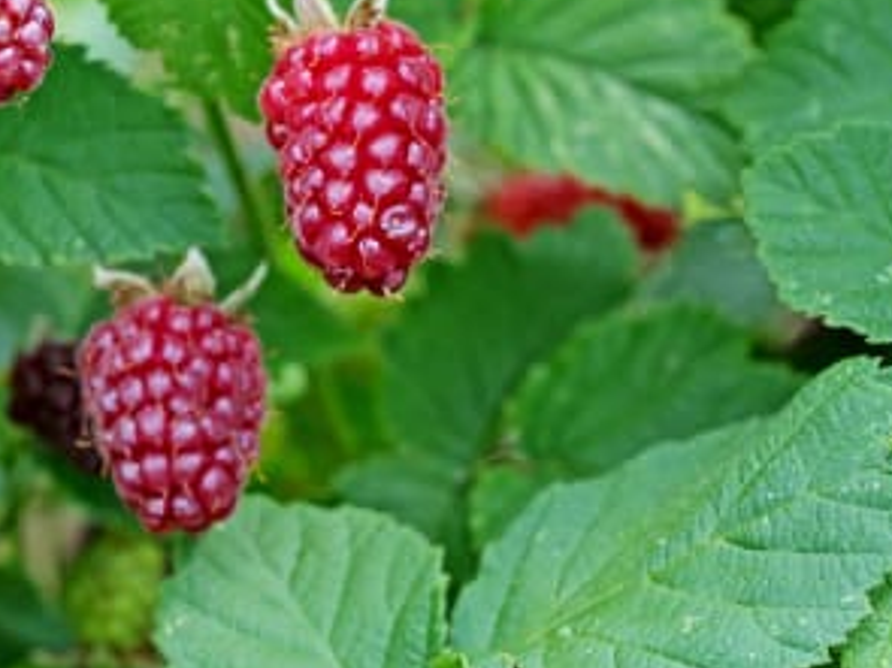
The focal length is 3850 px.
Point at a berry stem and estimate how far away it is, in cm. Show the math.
Pixel: (237, 173)
Edges: (207, 98), (264, 249)
Apparent size = sqrt((264 - 207)^2 + (249 - 98)^2) = 161 px
Real size: about 2.5 cm
Depth = focal length * real size / apparent size = 3850 * 2.5 / 161 = 59.8 cm
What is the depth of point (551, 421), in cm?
59.5
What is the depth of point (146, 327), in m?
0.515
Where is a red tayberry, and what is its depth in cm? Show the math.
Pixel: (358, 149)
Edges: (349, 28), (373, 291)
Apparent size = sqrt((373 - 349)^2 + (291 - 28)^2) = 264 px
Real size: about 3.3 cm
Depth = focal length * real size / apparent size = 3850 * 3.3 / 264 = 48.1 cm
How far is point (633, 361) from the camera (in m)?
0.592
